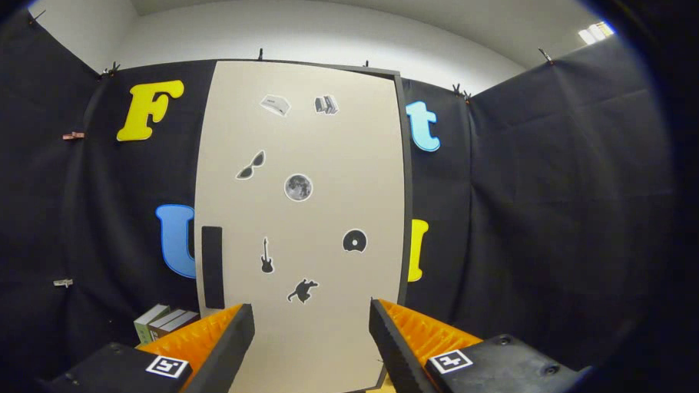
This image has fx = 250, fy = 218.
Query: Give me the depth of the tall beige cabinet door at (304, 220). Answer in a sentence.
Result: Looking through the camera, the tall beige cabinet door at (304, 220) is about 36.9 cm away.
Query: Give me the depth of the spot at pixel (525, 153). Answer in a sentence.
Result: Looking through the camera, the spot at pixel (525, 153) is about 93.5 cm away.
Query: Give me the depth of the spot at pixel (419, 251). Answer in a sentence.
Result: Looking through the camera, the spot at pixel (419, 251) is about 116.0 cm away.
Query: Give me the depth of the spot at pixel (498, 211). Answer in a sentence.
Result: Looking through the camera, the spot at pixel (498, 211) is about 111.1 cm away.
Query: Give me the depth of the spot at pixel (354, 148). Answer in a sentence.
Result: Looking through the camera, the spot at pixel (354, 148) is about 41.6 cm away.
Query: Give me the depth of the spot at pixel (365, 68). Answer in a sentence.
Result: Looking through the camera, the spot at pixel (365, 68) is about 47.6 cm away.
